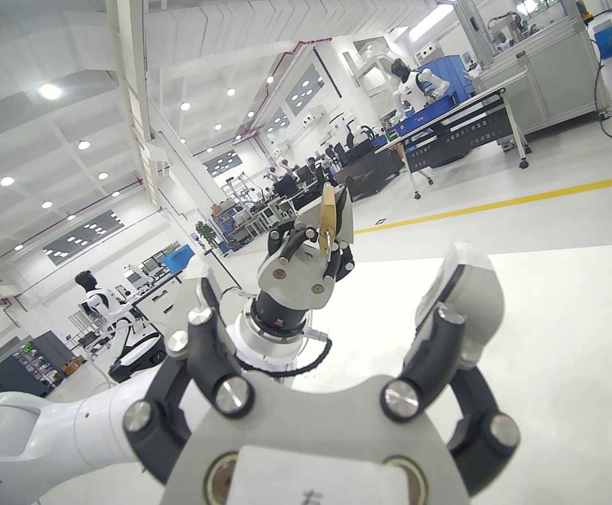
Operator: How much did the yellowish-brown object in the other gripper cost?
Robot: Can't tell from the photo.
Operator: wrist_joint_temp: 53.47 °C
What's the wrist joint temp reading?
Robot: 53.47 °C
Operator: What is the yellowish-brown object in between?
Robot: The other gripper's fingers.
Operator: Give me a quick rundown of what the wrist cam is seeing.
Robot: The camera looks out over its own gripper fingers at a second robot arm whose gripper is holding a yellowish-brown object above a white surface. Behind it is a bright, white lab or workshop with humanoid-looking robots at tables, workstations and blue bins. A yellow line runs across the floor.
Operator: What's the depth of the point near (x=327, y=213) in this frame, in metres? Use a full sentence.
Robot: The z-distance from the camera to the point near (x=327, y=213) is 0.18 metres.
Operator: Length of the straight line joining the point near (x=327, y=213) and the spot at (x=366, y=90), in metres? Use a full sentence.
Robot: From the point near (x=327, y=213) to the spot at (x=366, y=90) it is 6.83 metres.
